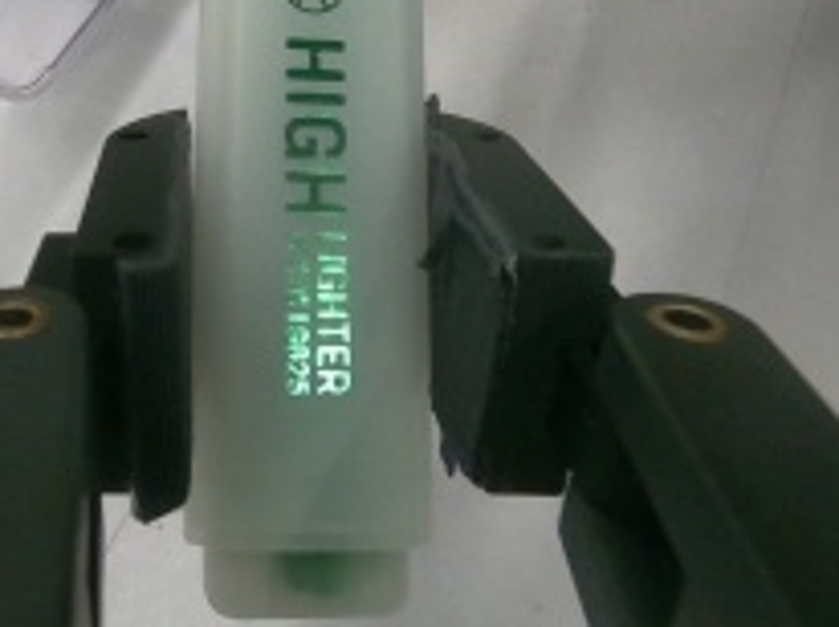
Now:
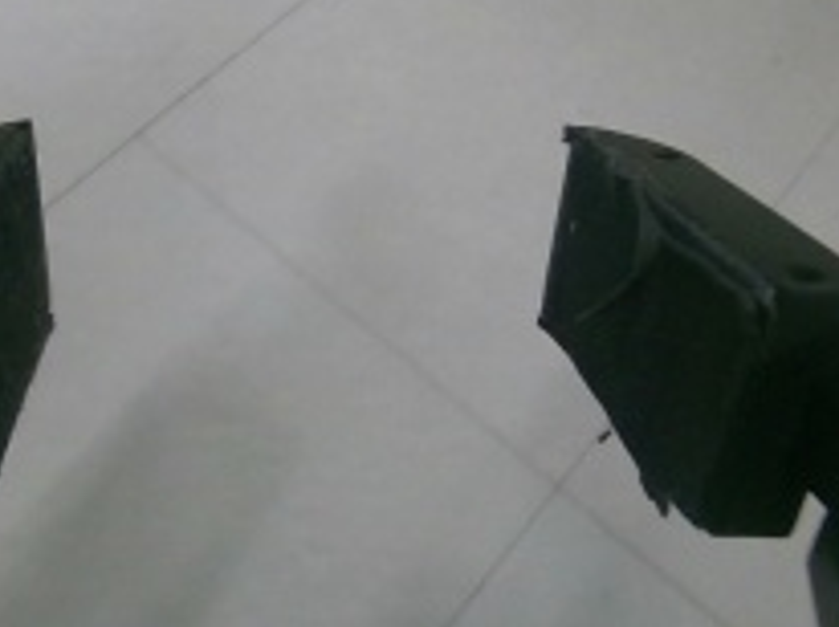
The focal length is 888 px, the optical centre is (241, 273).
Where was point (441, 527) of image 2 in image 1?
out of view
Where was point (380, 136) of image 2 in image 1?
out of view
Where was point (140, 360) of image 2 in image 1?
out of view
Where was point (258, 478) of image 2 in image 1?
out of view
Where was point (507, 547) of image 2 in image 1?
out of view
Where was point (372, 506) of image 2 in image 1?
out of view
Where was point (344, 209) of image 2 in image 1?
out of view
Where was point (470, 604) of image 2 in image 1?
out of view
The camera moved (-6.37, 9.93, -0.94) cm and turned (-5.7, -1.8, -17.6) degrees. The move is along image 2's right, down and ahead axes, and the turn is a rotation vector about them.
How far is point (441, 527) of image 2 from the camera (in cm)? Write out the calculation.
Same point in image 1: out of view, so can't triangulate
Estimated depth ≈ 12.8 cm
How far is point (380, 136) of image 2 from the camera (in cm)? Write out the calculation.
Same point in image 1: out of view, so can't triangulate
Estimated depth ≈ 16.0 cm
